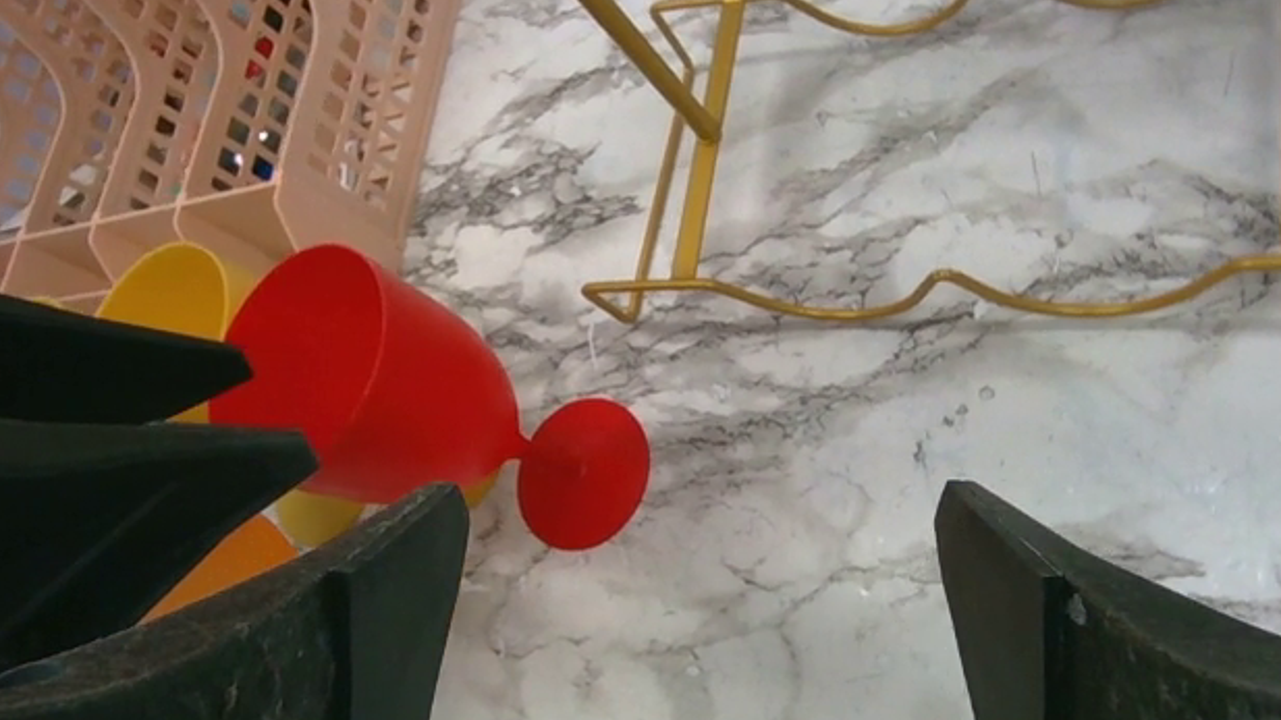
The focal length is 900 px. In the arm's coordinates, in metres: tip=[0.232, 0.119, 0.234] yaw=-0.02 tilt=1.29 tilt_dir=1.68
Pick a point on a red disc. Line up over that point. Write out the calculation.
Red disc: at (586, 459)
Spot straight below the gripper: (969, 643)
Error right in the picture ~ -0.172 m
Error up in the picture ~ 0.094 m
Picture right, in the arm's axes = (cos(yaw), sin(yaw)) = (cos(-0.02), sin(-0.02)) = (1.000, -0.020)
Picture up, in the arm's axes = (-sin(yaw), cos(yaw)) = (0.020, 1.000)
Move = error right * picture right + error up * picture up = -0.172 * (1.000, -0.020) + 0.094 * (0.020, 1.000) = (-0.170, 0.097) m
New position = tip + move = (0.232, 0.119) + (-0.170, 0.097) = (0.062, 0.216) m
Distance to move = sqrt((-0.170)**2 + 0.097**2) = 0.196 m
Lined up to begin with (within 0.02 m)? 0.196 >= 0.02, so no
